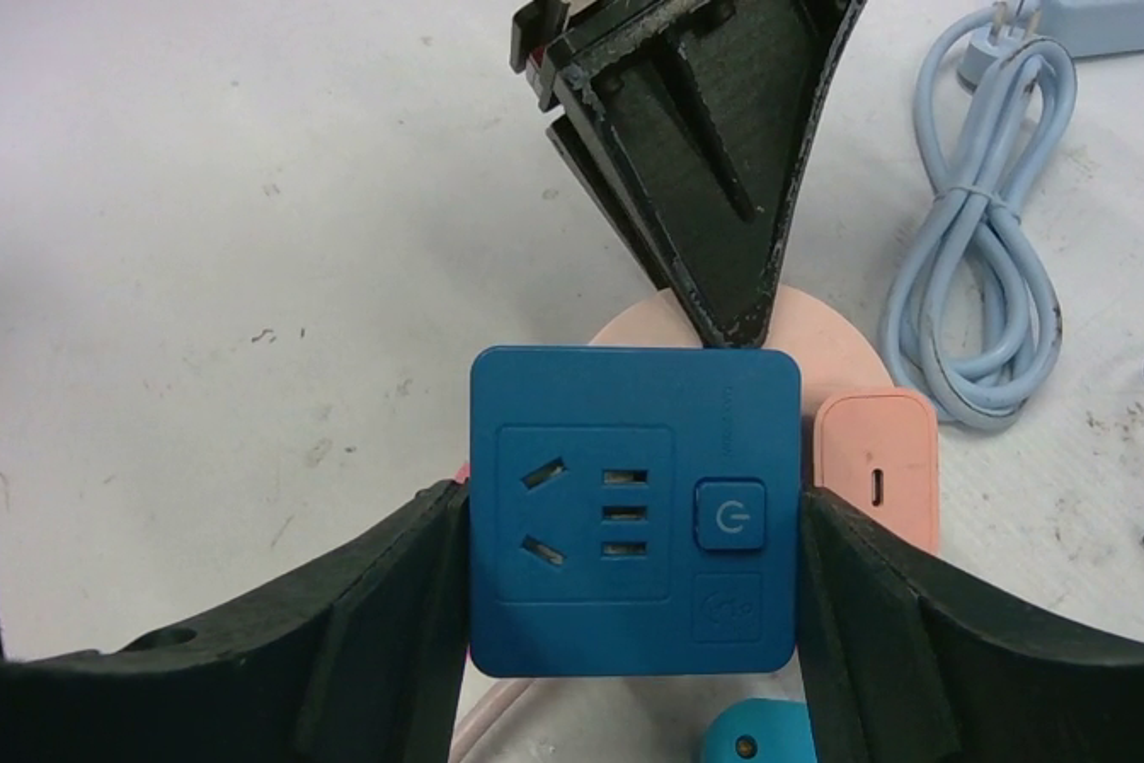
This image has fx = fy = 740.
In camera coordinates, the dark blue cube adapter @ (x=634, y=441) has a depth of 13 cm.
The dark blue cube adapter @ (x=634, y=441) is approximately 6 cm in width.
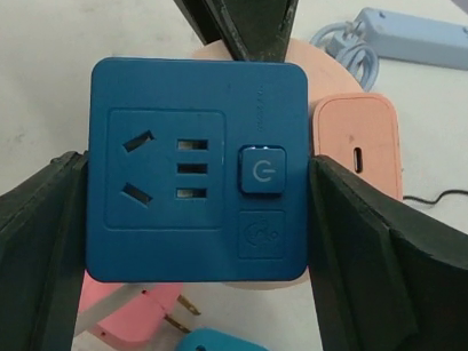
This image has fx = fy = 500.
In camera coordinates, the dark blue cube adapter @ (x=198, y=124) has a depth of 13 cm.
